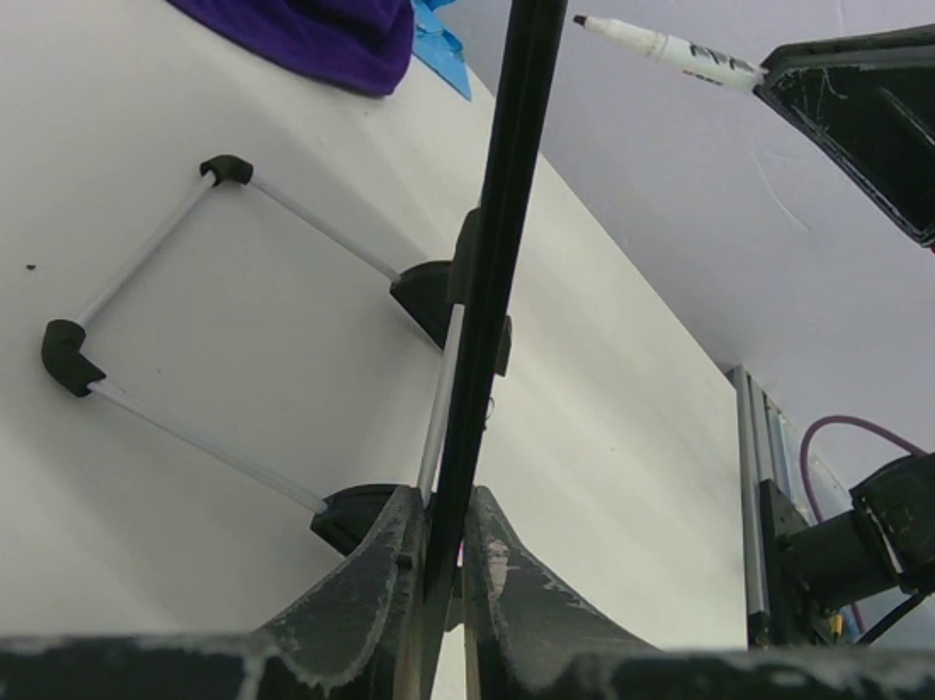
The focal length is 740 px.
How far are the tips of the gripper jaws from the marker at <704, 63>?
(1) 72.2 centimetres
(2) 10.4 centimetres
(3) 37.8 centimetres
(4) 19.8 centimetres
4
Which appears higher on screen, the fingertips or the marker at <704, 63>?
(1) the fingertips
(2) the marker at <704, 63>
2
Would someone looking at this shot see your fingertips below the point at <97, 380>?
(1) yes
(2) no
1
